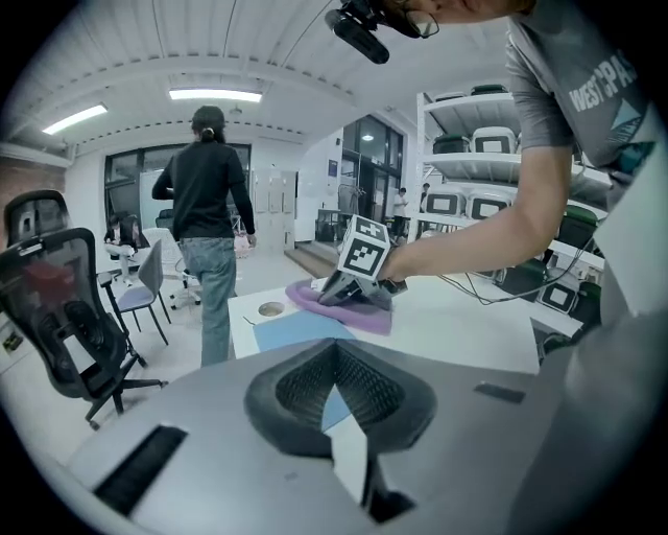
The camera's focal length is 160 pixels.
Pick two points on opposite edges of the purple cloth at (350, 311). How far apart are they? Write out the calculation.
Real span: about 23.7 cm
Edges: (287, 287), (390, 326)
Span in pixels = sqrt((390 - 287)^2 + (326 - 287)^2) = 110 px
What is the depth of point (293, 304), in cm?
36.0
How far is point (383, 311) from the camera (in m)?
0.34
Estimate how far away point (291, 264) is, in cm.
288.8
